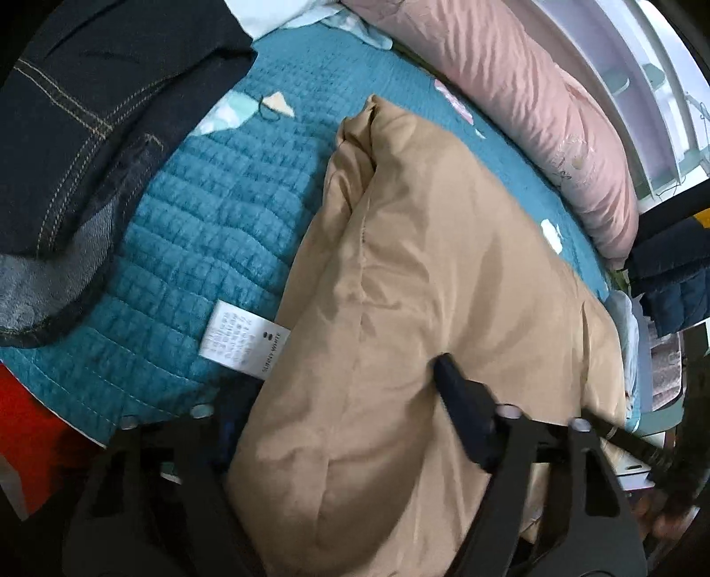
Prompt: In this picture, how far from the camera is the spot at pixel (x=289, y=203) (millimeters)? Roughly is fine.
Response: That's 141 mm.

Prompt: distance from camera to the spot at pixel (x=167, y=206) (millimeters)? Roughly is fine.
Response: 107 mm from the camera.

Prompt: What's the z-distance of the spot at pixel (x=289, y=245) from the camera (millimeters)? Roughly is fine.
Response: 134 mm.

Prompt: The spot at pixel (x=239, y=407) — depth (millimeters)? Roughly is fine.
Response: 73 mm.

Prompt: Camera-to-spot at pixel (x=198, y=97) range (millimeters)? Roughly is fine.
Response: 117 mm.

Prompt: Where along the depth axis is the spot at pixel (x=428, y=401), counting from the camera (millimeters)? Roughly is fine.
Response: Somewhere near 95 mm.

